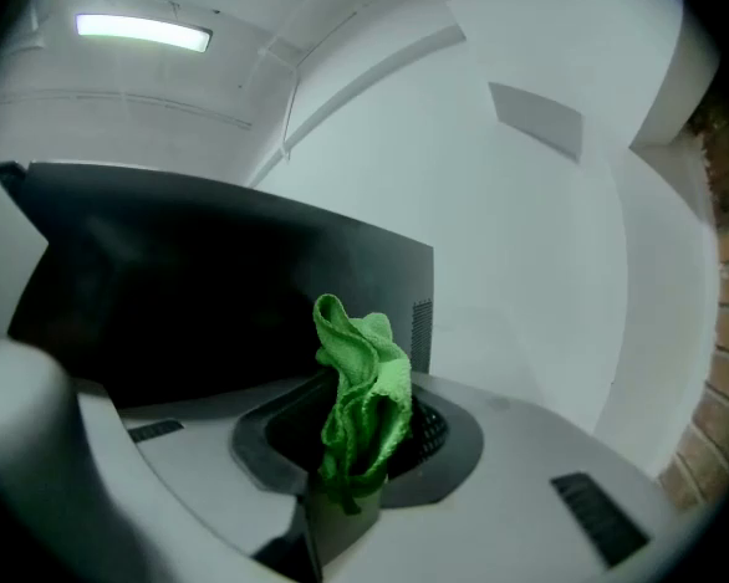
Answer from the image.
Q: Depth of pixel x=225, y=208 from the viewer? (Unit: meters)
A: 0.068 m
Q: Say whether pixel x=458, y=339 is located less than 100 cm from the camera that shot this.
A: yep
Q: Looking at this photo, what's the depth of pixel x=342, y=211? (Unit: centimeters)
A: 75.7 cm
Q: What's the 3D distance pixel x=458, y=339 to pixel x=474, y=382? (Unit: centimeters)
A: 12.0 cm
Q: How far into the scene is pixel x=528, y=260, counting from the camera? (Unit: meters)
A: 0.354 m
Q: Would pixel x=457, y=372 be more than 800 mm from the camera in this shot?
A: nope
